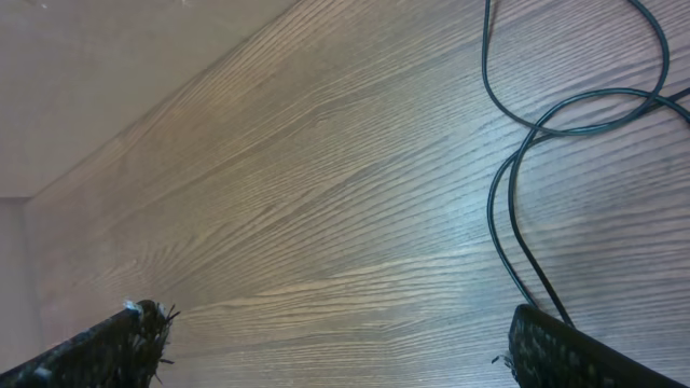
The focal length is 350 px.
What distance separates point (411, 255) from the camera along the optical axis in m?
0.411

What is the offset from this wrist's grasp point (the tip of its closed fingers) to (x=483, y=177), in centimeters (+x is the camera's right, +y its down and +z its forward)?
(15.0, -5.1, 27.6)

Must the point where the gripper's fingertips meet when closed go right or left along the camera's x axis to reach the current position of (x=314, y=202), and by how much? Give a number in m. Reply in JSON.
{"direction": "left", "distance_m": 0.037}

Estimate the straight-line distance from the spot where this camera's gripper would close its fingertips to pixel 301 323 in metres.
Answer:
0.428

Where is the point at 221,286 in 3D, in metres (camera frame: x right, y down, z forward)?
(-0.196, 0.153, 0.569)

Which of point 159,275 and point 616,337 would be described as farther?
point 159,275

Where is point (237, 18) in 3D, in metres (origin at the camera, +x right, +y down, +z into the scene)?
(-0.146, -0.243, 0.487)

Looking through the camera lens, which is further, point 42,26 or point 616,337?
point 42,26

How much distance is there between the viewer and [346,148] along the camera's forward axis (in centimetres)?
45.2

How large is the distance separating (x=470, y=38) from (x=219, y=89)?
0.387m

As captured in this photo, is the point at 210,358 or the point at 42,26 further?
the point at 210,358

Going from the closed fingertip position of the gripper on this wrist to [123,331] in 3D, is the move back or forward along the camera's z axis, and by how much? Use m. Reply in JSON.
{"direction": "back", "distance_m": 0.019}

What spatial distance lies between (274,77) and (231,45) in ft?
0.325

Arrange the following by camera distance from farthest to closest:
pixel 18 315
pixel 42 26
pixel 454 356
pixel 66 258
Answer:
pixel 18 315 > pixel 66 258 > pixel 42 26 > pixel 454 356

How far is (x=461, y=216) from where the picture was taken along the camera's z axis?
1.255 ft

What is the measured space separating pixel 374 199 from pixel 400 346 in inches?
7.06

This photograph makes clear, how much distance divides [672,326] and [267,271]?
0.451 m

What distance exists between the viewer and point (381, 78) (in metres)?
0.426

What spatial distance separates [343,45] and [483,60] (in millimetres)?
177

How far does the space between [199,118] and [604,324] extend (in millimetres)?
604

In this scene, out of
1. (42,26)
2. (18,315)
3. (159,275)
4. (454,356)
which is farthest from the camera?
(18,315)

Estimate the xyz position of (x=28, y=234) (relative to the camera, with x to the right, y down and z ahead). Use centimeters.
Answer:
(-84.1, 11.3, 93.0)

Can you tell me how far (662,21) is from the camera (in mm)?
298

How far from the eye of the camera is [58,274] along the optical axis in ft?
2.786

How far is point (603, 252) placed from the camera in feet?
1.052

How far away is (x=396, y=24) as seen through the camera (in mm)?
416

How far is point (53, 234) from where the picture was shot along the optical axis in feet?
2.819
